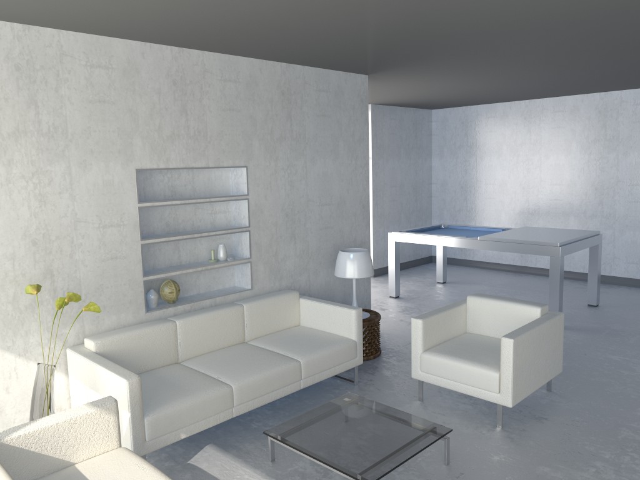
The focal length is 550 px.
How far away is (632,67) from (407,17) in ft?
10.4

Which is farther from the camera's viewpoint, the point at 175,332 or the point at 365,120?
the point at 365,120

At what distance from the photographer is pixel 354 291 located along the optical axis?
15.9 ft

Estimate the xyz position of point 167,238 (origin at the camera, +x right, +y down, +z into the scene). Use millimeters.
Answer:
(-1068, -11, 3891)

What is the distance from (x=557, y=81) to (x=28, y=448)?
5916mm

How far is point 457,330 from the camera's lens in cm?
416

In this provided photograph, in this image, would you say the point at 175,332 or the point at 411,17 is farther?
the point at 175,332

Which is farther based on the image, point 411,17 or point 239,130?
point 239,130

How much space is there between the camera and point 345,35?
3610mm

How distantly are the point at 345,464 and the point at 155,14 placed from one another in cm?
256

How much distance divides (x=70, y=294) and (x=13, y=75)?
127 cm

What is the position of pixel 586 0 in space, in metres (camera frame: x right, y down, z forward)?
(1.42, -1.28, 2.96)

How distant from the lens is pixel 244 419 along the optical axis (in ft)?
12.1

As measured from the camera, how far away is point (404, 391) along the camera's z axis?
408 centimetres

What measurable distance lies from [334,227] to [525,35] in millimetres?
2237

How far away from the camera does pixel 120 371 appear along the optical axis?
2989 mm

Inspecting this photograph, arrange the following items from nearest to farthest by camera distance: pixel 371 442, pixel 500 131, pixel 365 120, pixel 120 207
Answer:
pixel 371 442, pixel 120 207, pixel 365 120, pixel 500 131

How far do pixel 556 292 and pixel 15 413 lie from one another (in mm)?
4687

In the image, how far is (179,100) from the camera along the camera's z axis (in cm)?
387

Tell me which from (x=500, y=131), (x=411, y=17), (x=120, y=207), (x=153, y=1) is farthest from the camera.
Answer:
(x=500, y=131)

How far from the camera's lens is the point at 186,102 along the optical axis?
3914mm

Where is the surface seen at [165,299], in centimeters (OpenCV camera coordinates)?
(-112, 43, 402)

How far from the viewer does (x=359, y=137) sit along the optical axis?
207 inches
